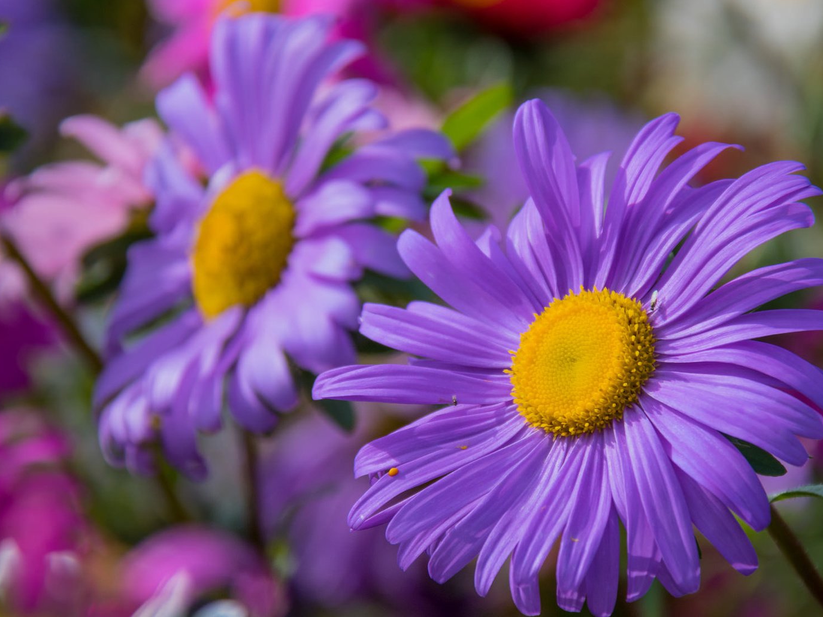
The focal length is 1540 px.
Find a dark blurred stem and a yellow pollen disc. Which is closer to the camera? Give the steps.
Dark blurred stem: pixel (29, 272), depth: about 25.0 cm
Yellow pollen disc: pixel (583, 362), depth: about 19.7 cm
Compare the depths: 19.7 < 25.0
Answer: yellow pollen disc
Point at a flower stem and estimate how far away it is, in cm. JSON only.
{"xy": [253, 490], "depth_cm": 26.7}
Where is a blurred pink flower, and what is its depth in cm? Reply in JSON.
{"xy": [67, 209], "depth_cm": 26.2}
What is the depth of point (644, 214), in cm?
19.7
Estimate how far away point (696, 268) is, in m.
0.192
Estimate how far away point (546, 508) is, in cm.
19.1
